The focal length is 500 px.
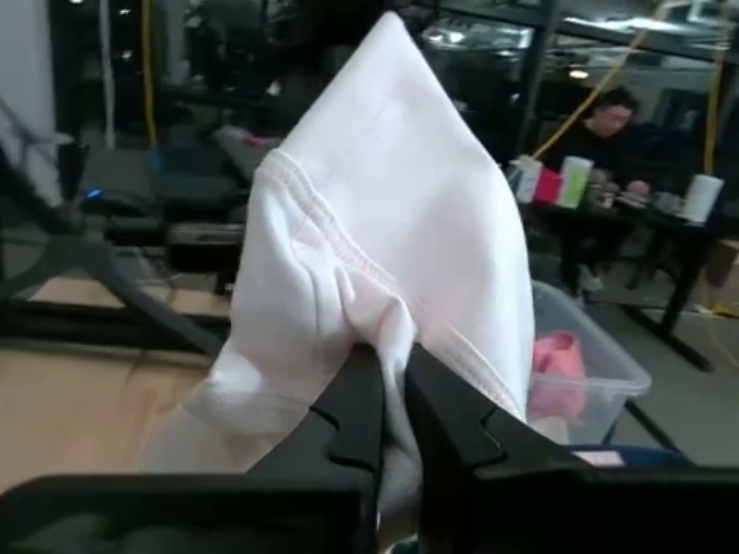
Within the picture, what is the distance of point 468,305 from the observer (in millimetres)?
118

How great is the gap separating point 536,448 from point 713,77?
4.224 m

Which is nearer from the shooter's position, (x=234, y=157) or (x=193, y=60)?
(x=234, y=157)

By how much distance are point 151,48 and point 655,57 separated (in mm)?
3320

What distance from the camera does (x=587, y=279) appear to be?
3.415 m

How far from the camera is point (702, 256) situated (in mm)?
2976

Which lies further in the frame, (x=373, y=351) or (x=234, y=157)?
(x=234, y=157)

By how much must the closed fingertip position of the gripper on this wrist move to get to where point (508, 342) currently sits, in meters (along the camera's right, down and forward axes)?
(0.027, -0.004, 0.008)

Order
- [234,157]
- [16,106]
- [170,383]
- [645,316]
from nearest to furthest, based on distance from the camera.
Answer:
[170,383] → [234,157] → [16,106] → [645,316]

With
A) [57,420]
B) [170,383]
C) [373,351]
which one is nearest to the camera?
[373,351]

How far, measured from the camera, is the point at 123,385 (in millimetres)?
578

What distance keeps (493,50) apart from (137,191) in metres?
3.115

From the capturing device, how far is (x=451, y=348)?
11.4cm

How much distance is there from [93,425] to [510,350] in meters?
0.527

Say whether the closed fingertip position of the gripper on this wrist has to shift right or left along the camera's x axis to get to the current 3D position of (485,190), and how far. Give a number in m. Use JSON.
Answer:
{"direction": "right", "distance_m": 0.024}

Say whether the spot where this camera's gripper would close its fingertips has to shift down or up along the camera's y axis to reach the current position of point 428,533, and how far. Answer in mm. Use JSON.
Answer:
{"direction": "down", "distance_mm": 20}

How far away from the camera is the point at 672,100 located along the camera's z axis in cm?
340.9

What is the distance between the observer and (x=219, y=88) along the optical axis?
3174mm

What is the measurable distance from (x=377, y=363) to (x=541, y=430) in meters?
0.462

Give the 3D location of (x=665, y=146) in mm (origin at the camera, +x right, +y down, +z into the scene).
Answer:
(1892, -833, 3268)

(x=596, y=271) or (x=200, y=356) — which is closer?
(x=200, y=356)

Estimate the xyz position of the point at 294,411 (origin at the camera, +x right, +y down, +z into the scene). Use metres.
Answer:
(-0.017, 0.030, 0.111)

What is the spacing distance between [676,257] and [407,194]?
14.085 ft

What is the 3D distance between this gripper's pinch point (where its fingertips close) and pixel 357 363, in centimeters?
1.8

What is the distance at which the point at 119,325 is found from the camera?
0.663m

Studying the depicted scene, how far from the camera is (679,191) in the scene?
2894 millimetres

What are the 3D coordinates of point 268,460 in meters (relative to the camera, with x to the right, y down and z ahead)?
(-0.012, 0.022, 0.059)
